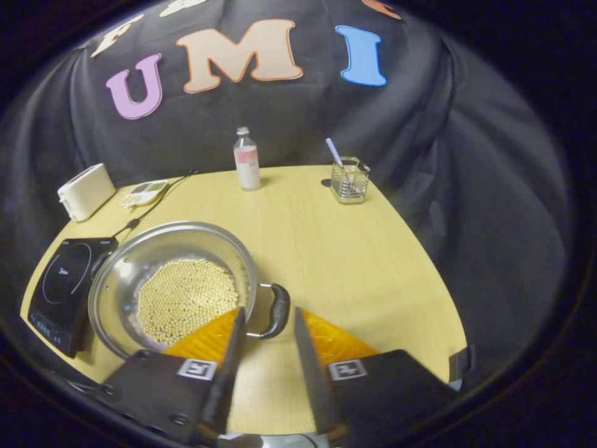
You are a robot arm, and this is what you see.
Between the pot at (173, 286) and the bottle at (247, 158), the object deeper in the scene is the bottle.
distance from the pot at (173, 286) to the bottle at (247, 158) is roughly 0.377 m
Along the viewing axis, point (250, 132) lies beyond point (163, 229) by 0.292 m.
As far as I can tell, point (235, 270) is 0.274 m from the camera.
